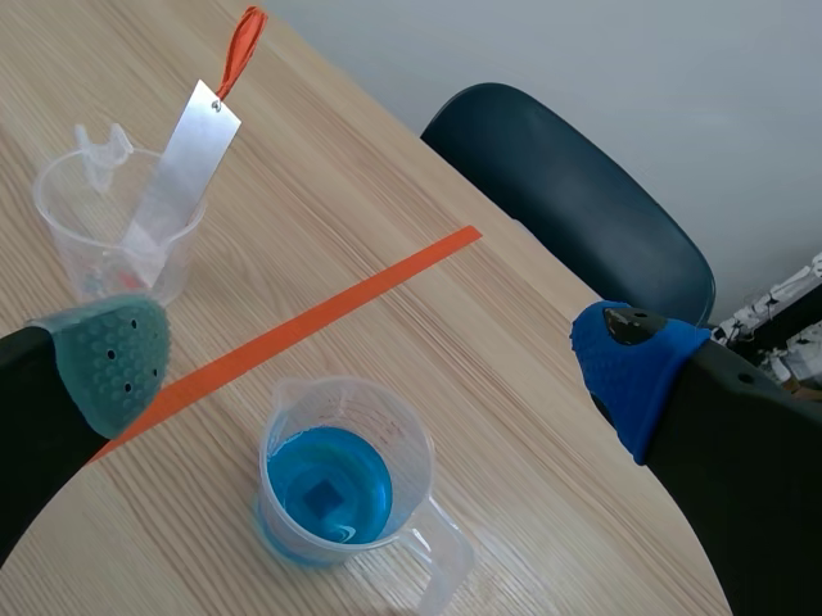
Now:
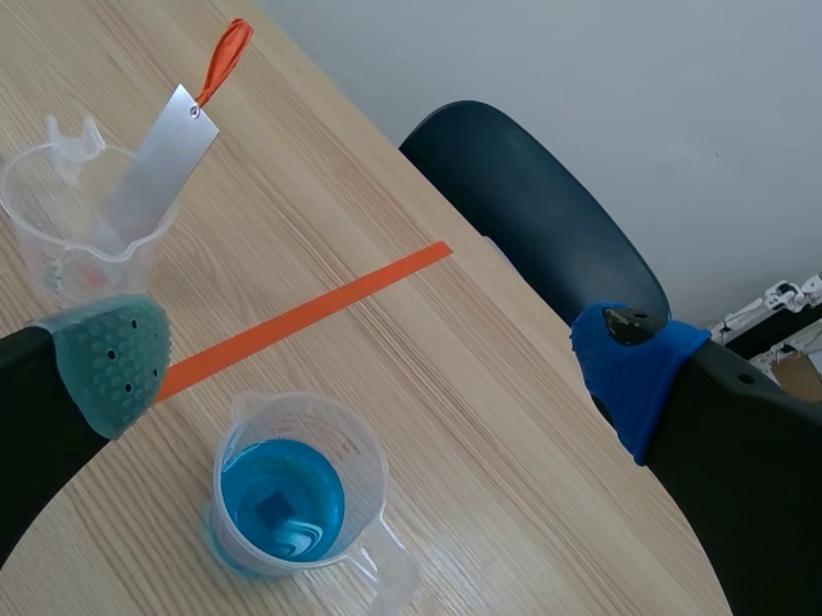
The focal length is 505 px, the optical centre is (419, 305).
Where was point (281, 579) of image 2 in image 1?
[333, 566]
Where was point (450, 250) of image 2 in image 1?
[479, 234]
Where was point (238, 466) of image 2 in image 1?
[283, 455]
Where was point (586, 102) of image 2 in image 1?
[607, 77]
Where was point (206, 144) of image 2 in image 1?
[228, 138]
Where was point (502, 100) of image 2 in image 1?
[521, 84]
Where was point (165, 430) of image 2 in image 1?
[209, 425]
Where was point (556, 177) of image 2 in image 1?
[583, 152]
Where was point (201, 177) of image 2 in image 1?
[227, 178]
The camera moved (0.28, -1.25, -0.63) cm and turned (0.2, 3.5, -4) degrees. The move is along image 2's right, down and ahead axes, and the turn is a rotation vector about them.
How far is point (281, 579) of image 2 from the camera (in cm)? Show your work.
Same point in image 1: (333, 566)
Lens distortion: small
With the camera's turn undone = (333, 566) rotated by (-0.2, -3.5, 4) degrees = (282, 564)
Parallax in y = 564 - 579 = -15 px
Pixels from centre = 564 - 305 = 259 px
Depth = (focal length · move down - pixels from centre · move ahead) / parallax = (505 · (-1.25) - 259 · (-0.63)) / (-15) = (-631.25 - (-163.17)) / (-15) = -468.08 / (-15) = 31.2 cm
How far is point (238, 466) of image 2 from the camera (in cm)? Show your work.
Same point in image 1: (283, 455)
Lens distortion: small
With the camera's turn undone = (283, 455) rotated by (-0.2, -3.5, 4) degrees = (239, 449)
Parallax in y = 449 - 466 = -17 px
Pixels from centre = 449 - 305 = 144 px
Depth = (focal length · move down - pixels from centre · move ahead) / parallax = (505 · (-1.25) - 144 · (-0.63)) / (-17) = (-631.25 - (-90.72)) / (-17) = -540.53 / (-17) = 31.8 cm
